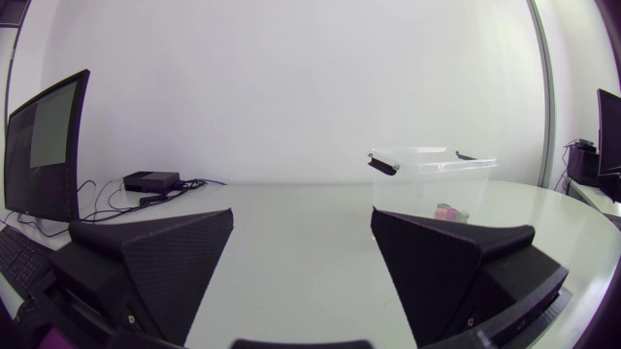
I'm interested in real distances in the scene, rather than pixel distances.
A straight line from the spot at pixel <180, 270> to the spot at pixel <271, 29> would be 33 inches long.
Looking through the camera, the spot at pixel <301, 320> is about 9 inches away.
The camera is separated from the spot at pixel <299, 332> by 8 inches.
Checking the spot at pixel <271, 29> against the spot at pixel <434, 209>, the one with less depth is the spot at pixel <434, 209>.
The estimated distance from the spot at pixel <434, 209> to the spot at pixel <299, 332> is 13 inches.
